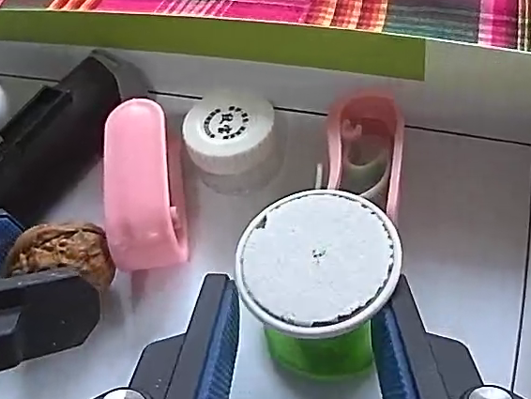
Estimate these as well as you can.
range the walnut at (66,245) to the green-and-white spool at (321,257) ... 6.6 centimeters
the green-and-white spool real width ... 3.2 centimeters
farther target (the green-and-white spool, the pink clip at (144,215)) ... the pink clip
